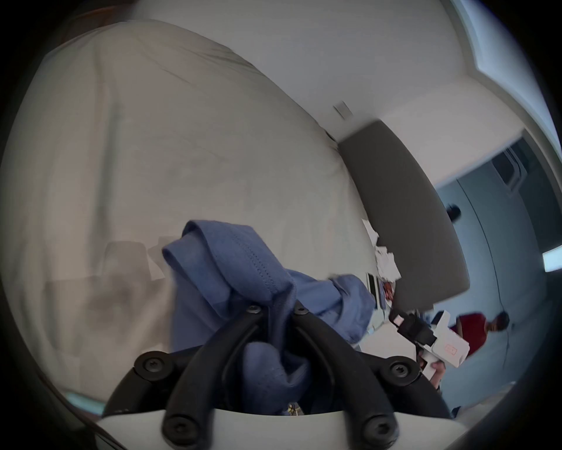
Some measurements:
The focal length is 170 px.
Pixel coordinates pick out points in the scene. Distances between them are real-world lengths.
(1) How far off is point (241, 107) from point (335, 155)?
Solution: The vector from point (335, 155) to point (241, 107) has a length of 85.6 cm.
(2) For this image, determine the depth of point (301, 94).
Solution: The estimated depth of point (301, 94) from the camera is 102.3 cm.
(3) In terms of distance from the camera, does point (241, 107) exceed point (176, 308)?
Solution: yep
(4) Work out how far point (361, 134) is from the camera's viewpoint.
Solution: The scene depth at point (361, 134) is 123.3 cm.
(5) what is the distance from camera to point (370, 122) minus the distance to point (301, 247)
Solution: The camera's distance to point (370, 122) is greater than its distance to point (301, 247) by 84.3 cm.
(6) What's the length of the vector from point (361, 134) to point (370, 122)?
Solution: The segment joining point (361, 134) and point (370, 122) has a length of 18.5 cm.
